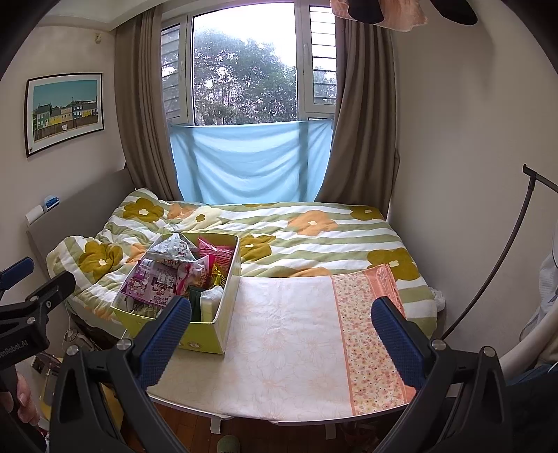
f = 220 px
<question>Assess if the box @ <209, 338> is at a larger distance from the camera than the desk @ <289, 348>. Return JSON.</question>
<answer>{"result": false}</answer>
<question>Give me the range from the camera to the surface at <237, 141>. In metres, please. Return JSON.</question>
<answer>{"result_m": 1.549}</answer>
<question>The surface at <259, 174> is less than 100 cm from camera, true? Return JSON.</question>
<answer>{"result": false}</answer>
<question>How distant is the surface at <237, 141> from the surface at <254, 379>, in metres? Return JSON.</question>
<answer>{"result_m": 1.612}</answer>
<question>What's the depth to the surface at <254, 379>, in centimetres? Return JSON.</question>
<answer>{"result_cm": 35.1}</answer>
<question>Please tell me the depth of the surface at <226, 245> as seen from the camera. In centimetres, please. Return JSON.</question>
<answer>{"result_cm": 59.4}</answer>
